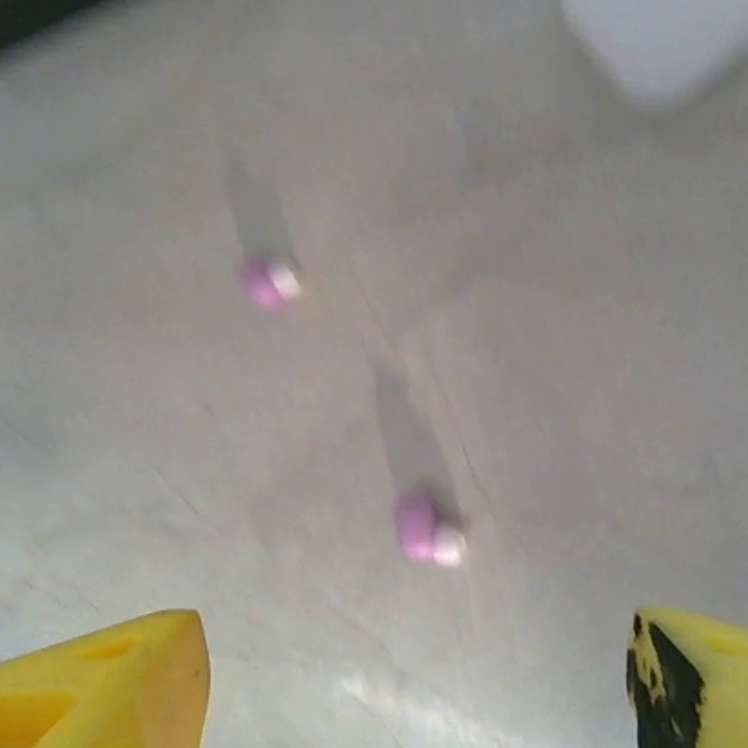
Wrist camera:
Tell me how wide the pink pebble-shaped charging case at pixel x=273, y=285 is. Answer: Width-wise, the pink pebble-shaped charging case at pixel x=273, y=285 comes in at 2.1 cm.
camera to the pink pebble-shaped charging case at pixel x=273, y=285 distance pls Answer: The distance between the lens and the pink pebble-shaped charging case at pixel x=273, y=285 is 28.3 cm.
